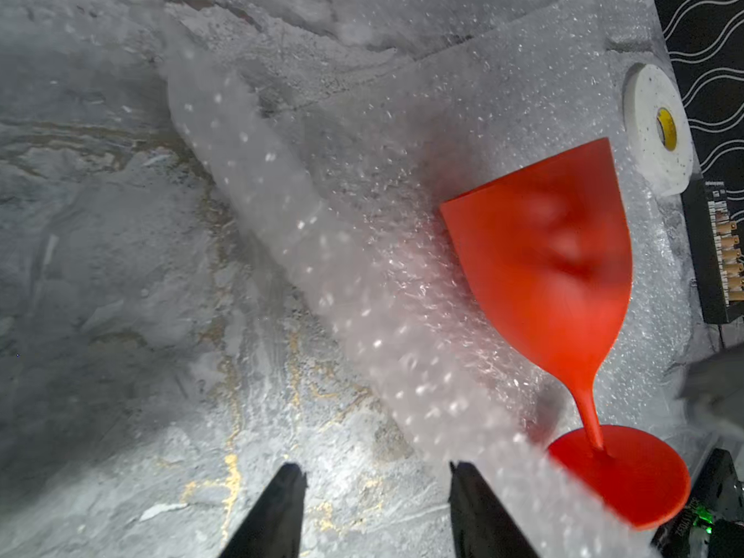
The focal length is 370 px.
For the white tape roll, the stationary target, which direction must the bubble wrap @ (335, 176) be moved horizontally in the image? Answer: right
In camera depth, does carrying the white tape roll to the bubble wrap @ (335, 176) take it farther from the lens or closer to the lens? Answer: closer
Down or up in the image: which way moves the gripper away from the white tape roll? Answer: down
